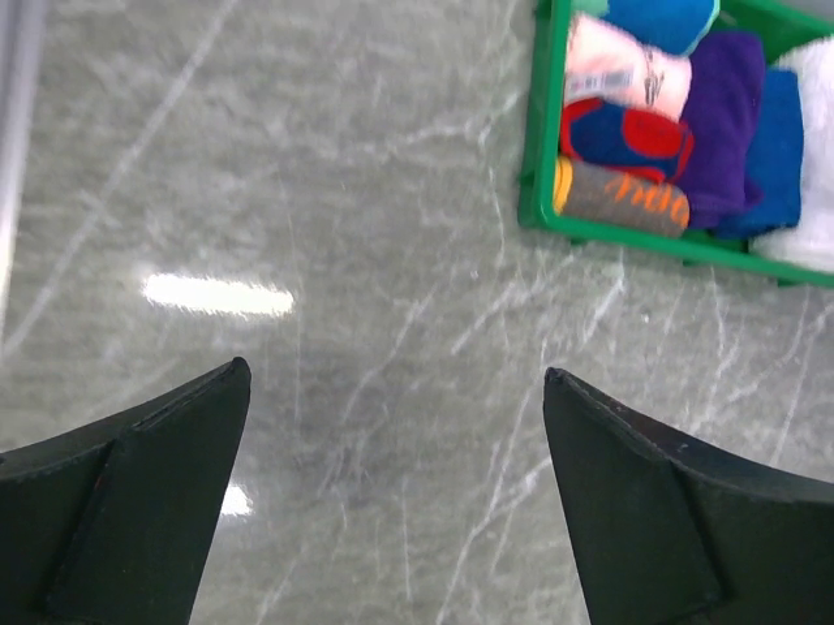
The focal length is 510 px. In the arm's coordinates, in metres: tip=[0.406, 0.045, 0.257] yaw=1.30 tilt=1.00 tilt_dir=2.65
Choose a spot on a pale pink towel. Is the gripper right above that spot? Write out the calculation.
Pale pink towel: pixel (609, 65)
Going straight down, the gripper lands at: (306, 363)
Offset right in the image ≈ 0.225 m
Offset up in the image ≈ 0.240 m
Image right, in the arm's axes = (cos(yaw), sin(yaw)) = (cos(1.30), sin(1.30)) = (0.267, 0.964)
Image up, in the arm's axes = (-sin(yaw), cos(yaw)) = (-0.964, 0.267)
Move = offset right * image right + offset up * image up = 0.225 * (0.267, 0.964) + 0.240 * (-0.964, 0.267) = (-0.171, 0.281) m
Goal = tip + move = (0.406, 0.045) + (-0.171, 0.281) = (0.235, 0.326) m
Distance to move = sqrt((-0.171)^2 + 0.281^2) = 0.329 m
Lined up (within 0.02 m)? 0.329 >= 0.02, so no
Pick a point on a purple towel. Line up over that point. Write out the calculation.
Purple towel: pixel (722, 107)
Going straight down, the gripper lands at: (306, 363)
Offset right in the image ≈ 0.332 m
Offset up in the image ≈ 0.219 m
Image right, in the arm's axes = (cos(yaw), sin(yaw)) = (cos(1.30), sin(1.30)) = (0.267, 0.964)
Image up, in the arm's axes = (-sin(yaw), cos(yaw)) = (-0.964, 0.267)
Move = offset right * image right + offset up * image up = 0.332 * (0.267, 0.964) + 0.219 * (-0.964, 0.267) = (-0.122, 0.379) m
Goal = tip + move = (0.406, 0.045) + (-0.122, 0.379) = (0.284, 0.424) m
Distance to move = sqrt((-0.122)^2 + 0.379^2) = 0.398 m
Lined up before the move (within 0.02 m)? 0.398 >= 0.02, so no
